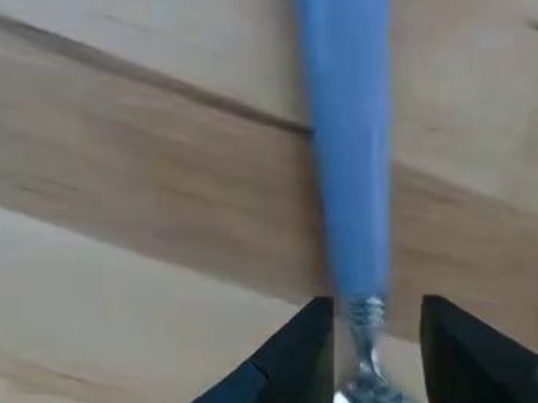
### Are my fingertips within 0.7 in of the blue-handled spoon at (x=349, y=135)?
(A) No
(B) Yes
(A) No

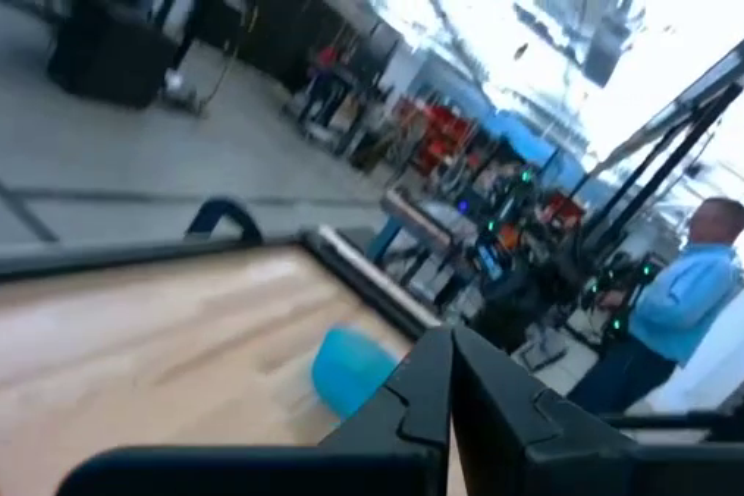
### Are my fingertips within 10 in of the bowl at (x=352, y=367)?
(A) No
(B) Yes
(A) No

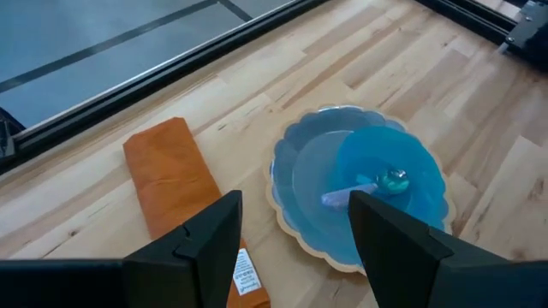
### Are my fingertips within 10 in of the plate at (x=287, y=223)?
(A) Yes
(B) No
(A) Yes

